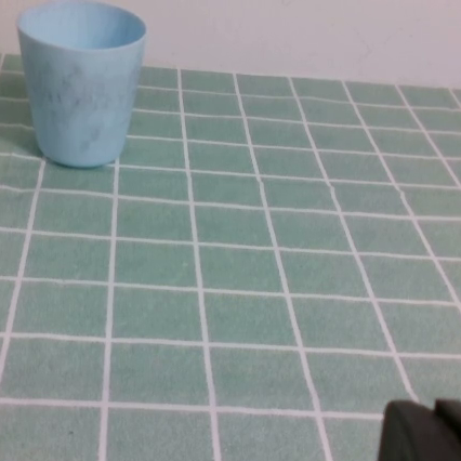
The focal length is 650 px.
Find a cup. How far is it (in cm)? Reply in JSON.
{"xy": [100, 67], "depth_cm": 38.7}
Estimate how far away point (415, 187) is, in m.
0.471
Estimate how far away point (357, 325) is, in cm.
35.5
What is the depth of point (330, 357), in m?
0.335
